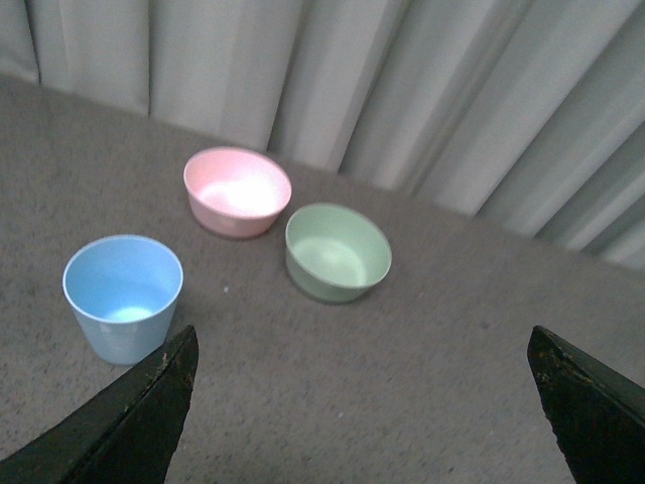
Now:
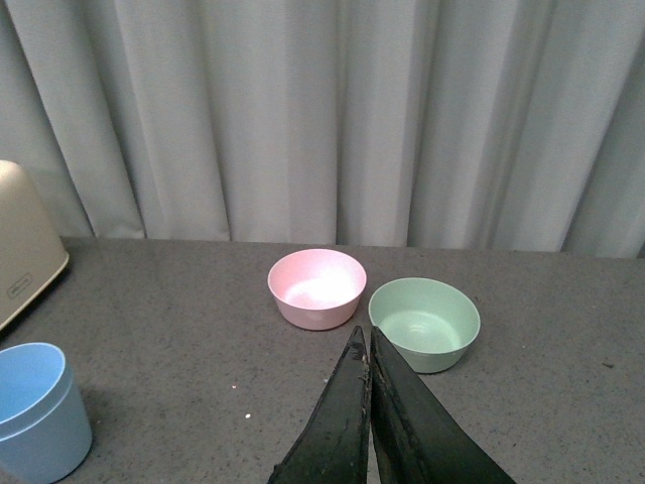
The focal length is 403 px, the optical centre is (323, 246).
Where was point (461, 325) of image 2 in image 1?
[371, 263]
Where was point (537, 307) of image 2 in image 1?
[442, 261]
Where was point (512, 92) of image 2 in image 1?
[486, 42]
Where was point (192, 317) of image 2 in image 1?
[87, 191]
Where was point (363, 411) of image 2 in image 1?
on the gripper
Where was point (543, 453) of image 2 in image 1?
[412, 390]
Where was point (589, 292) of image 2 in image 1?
[487, 258]
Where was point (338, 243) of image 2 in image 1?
[269, 150]
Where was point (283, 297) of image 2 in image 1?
[197, 194]
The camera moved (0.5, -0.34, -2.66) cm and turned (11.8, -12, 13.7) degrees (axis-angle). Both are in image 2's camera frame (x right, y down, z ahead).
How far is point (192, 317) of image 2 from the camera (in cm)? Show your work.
In image 1: (87, 191)
Lens distortion: small
Without the rotation = (87, 191) rotated by (-11.8, 12, -13.7) degrees = (192, 318)
Parallax in y = 318 - 317 = 1 px, too small to triangulate
Depth by eye ≈ 49.5 cm
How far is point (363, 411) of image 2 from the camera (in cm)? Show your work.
In image 1: it moves with the camera, so can't triangulate
Depth by eye ≈ 7.1 cm
